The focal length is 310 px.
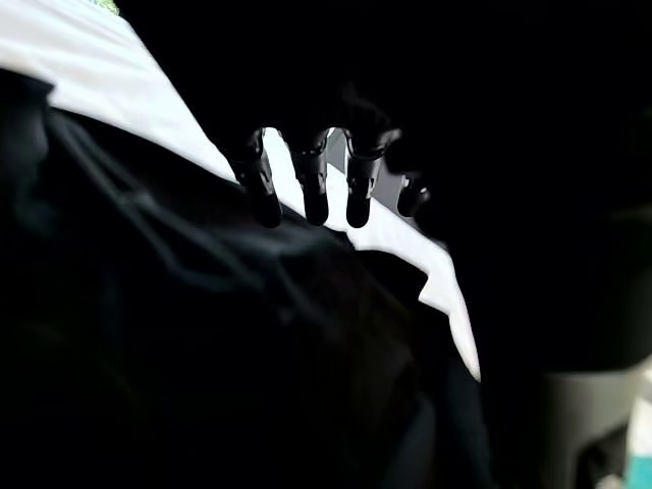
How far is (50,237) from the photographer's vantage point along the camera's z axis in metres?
0.136

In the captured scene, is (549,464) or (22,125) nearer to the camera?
(549,464)

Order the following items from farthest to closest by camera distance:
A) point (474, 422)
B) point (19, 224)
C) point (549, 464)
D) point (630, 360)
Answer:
point (474, 422) > point (19, 224) > point (549, 464) > point (630, 360)

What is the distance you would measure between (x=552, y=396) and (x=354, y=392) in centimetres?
11.6

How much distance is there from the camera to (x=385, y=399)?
6.94 inches

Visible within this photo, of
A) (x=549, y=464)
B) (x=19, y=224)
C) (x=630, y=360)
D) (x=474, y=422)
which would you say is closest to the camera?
(x=630, y=360)

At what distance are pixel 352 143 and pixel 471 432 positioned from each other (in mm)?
185

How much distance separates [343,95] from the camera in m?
0.068

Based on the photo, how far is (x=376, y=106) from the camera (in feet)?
0.218

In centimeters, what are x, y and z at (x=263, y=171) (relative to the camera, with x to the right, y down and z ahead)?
(-2.7, -3.1, 11.4)

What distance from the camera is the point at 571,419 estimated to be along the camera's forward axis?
71mm

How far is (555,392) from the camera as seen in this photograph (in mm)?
70

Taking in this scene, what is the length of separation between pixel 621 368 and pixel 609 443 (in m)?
0.026

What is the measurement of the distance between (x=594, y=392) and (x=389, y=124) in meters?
0.074

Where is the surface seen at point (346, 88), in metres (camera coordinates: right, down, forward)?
(0.003, -0.036, 0.067)

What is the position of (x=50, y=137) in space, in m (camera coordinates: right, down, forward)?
(-0.147, -0.061, 0.158)

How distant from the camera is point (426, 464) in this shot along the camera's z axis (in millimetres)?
161

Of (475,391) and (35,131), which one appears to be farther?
(475,391)

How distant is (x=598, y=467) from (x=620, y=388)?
3.4 centimetres

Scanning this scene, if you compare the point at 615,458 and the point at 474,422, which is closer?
the point at 615,458

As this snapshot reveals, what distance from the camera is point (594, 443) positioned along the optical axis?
0.074 m

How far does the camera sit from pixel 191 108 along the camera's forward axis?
0.271 ft
